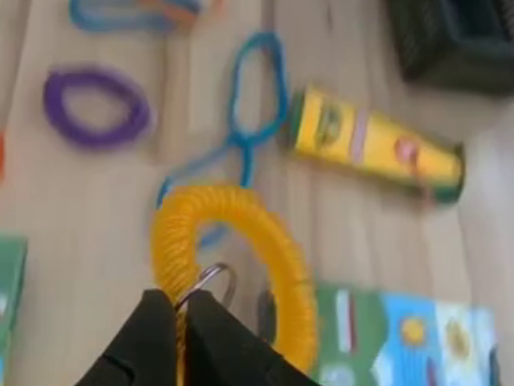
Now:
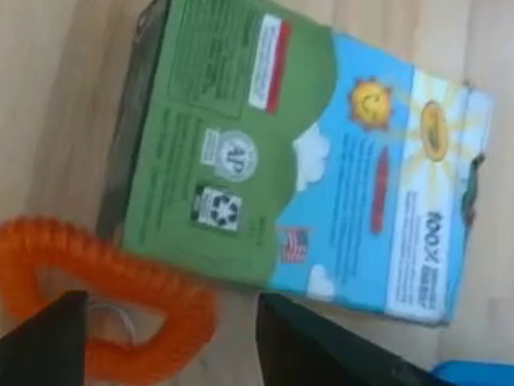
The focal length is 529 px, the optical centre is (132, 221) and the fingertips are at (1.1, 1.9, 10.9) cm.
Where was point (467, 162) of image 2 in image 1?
[485, 354]
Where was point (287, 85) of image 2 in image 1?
[359, 332]
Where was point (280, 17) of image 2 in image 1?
[346, 290]
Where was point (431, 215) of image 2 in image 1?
out of view
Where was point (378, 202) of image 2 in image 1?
out of view
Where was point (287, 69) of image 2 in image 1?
[357, 322]
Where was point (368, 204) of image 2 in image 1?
out of view
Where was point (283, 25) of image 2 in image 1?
[349, 296]
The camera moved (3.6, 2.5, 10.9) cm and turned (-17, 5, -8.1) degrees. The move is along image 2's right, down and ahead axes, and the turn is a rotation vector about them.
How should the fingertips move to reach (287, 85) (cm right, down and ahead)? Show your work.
Same point in image 1: (359, 332)
Lens distortion: small
With the camera's turn undone = (359, 332) rotated by (17, -5, 8.1) degrees = (295, 199)
Disparity in y = 199 - 85 = 114 px
Pixels from centre = 199 - 221 = -22 px
Depth = (focal length × move down - pixels from centre × move ahead) / disparity = (529 × 2.5 - (-22) × 10.9) / 114 = (1322.5 - (-239.8)) / 114 = 1562.3 / 114 = 13.7 cm
Right of the camera = (x - centre x) × depth / focal length = (287 - 132) × 13.7 / 529 = 4.0 cm
Down from the camera = (y - centre y) × depth / focal length = (85 - 221) × 13.7 / 529 = -3.5 cm
From the fingertips = (right, down, depth) - fingertips = (4.0, -3.5, 13.7) - (1.1, 1.9, 10.9) = (2.9, -5.4, 2.8) cm
Between the fingers? no
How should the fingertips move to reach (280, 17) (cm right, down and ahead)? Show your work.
Same point in image 1: (346, 290)
Lens distortion: small
With the camera's turn undone = (346, 290) rotated by (17, -5, 8.1) degrees = (293, 158)
Disparity in y = 158 - 17 = 141 px
Pixels from centre = 158 - 221 = -63 px
Depth = (focal length × move down - pixels from centre × move ahead) / disparity = (529 × 2.5 - (-63) × 10.9) / 141 = (1322.5 - (-686.7)) / 141 = 2009.2 / 141 = 14.2 cm
Right of the camera = (x - centre x) × depth / focal length = (280 - 132) × 14.2 / 529 = 4.0 cm
Down from the camera = (y - centre y) × depth / focal length = (17 - 221) × 14.2 / 529 = -5.5 cm
From the fingertips = (right, down, depth) - fingertips = (4.0, -5.5, 14.2) - (1.1, 1.9, 10.9) = (2.9, -7.4, 3.3) cm
Between the fingers? no
